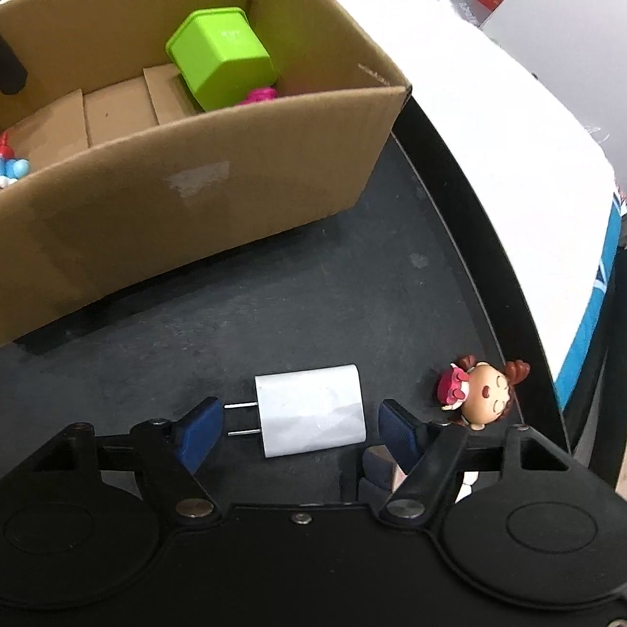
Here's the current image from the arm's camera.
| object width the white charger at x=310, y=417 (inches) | 1.9 |
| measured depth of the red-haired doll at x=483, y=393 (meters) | 0.168 |
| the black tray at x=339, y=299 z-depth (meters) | 0.194 |
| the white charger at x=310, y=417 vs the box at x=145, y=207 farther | white charger |
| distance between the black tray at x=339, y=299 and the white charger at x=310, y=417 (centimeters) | 6.8 |
